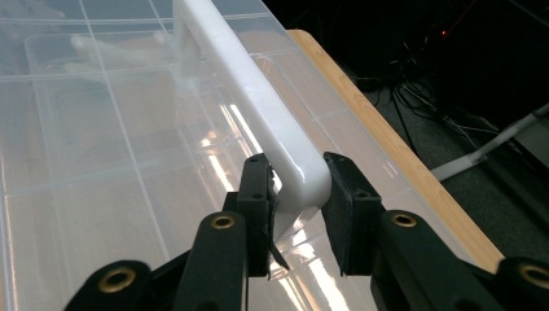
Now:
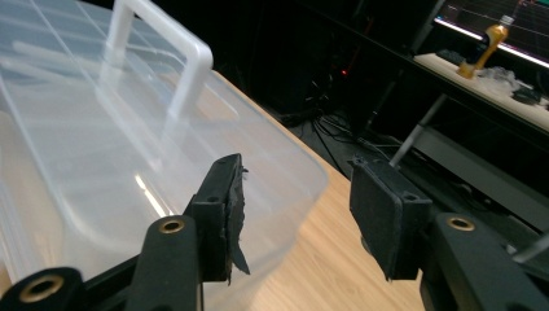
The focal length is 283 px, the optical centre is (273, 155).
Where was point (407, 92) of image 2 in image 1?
[523, 68]
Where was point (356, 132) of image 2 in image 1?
[442, 108]
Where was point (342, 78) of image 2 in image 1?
[439, 39]
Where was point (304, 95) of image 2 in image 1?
[390, 57]
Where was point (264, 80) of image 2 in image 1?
[346, 35]
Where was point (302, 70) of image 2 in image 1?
[394, 27]
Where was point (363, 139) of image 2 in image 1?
[447, 117]
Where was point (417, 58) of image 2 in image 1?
out of view
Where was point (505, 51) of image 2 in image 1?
out of view
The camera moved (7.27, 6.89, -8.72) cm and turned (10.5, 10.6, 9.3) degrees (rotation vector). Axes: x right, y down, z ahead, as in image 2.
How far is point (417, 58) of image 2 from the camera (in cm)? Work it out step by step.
Match in image 1: out of view, so can't triangulate
Depth by eye ~ 106.2 cm
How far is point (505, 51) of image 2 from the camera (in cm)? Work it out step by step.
Match in image 1: out of view, so can't triangulate
Depth by eye ~ 121.6 cm
